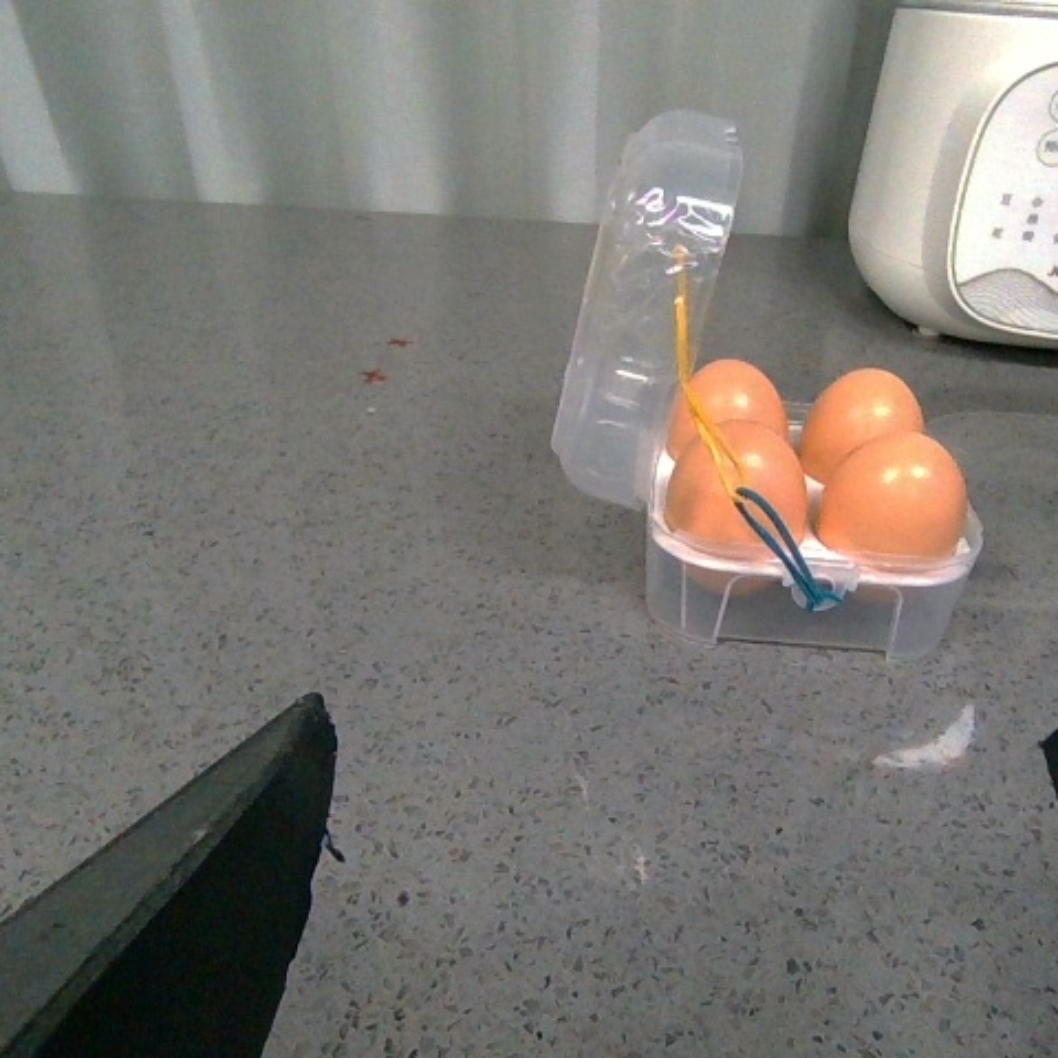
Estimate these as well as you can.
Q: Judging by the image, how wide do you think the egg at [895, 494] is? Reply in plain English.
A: Approximately 4.1 centimetres.
